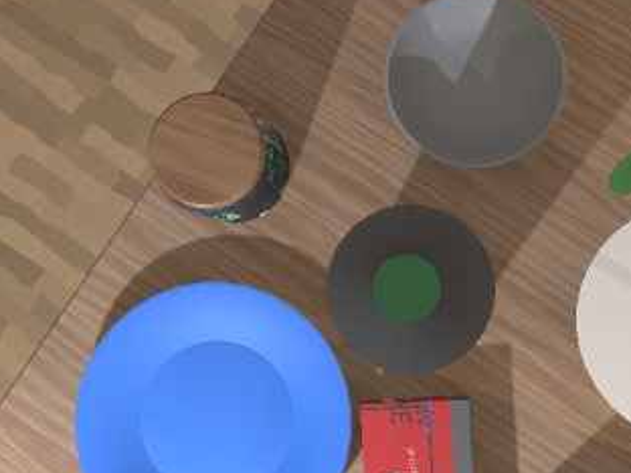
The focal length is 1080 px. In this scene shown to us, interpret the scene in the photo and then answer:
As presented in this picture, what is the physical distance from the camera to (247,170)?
0.693 metres

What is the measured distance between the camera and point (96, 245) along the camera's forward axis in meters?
1.628

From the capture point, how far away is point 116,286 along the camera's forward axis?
0.814m

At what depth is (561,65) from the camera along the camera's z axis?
759 millimetres

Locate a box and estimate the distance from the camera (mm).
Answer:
(419, 465), 756 mm

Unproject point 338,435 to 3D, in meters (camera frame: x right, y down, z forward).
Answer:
(0.017, 0.142, 0.771)

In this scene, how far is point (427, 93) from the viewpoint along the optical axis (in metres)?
0.792

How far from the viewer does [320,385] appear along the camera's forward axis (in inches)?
30.67

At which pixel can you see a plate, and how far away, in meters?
[213, 423], 0.797 meters

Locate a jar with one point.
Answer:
(219, 158)

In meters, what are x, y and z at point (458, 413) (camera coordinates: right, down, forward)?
(0.100, 0.124, 0.755)

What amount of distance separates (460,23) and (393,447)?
31.1cm

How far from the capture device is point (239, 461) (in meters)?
0.793

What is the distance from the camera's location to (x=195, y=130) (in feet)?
2.290
